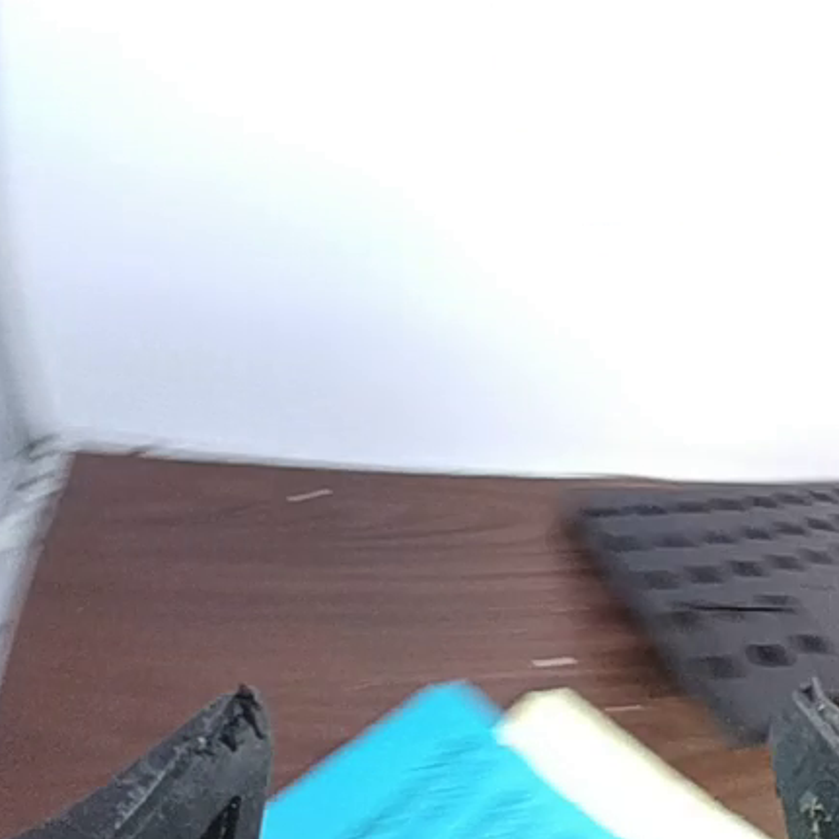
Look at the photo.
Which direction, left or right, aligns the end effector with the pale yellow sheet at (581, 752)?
I'd say right.
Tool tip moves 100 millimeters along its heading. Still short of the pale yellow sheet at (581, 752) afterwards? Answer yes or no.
yes
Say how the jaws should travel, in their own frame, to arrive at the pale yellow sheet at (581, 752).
Shift 36 millimeters to the right, 255 millimeters down and 171 millimeters forward.
